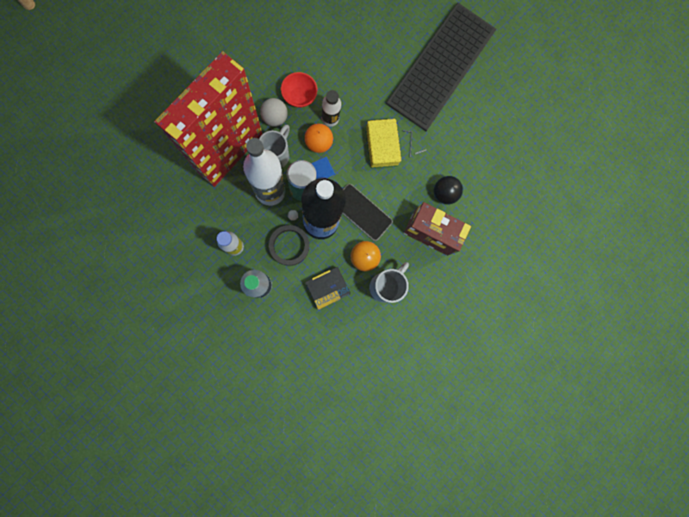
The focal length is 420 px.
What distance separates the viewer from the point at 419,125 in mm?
1105

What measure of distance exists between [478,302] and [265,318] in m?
0.538

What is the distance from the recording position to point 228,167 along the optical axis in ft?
3.425

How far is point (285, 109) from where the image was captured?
104.3 centimetres

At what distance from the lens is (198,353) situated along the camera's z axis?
3.308 feet

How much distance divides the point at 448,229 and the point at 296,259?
370 millimetres

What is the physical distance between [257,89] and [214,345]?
66.0 centimetres

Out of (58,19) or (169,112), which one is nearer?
(169,112)

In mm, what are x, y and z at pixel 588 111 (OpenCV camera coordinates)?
(673, -405, 1161)

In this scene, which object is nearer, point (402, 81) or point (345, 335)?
point (345, 335)

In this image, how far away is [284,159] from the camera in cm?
103.7

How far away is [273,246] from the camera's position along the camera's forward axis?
1.027 m

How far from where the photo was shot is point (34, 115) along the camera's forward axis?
1.040 m

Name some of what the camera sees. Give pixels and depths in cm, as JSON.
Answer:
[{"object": "box", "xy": [437, 229], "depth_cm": 99.3}, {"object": "can", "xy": [300, 177], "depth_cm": 95.1}, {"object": "keyboard", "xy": [441, 66], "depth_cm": 112.6}]

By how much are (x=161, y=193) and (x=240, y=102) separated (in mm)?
340

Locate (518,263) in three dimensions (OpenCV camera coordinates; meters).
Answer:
(0.452, 0.012, 1.097)

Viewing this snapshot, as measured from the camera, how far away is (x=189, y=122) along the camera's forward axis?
2.495 feet
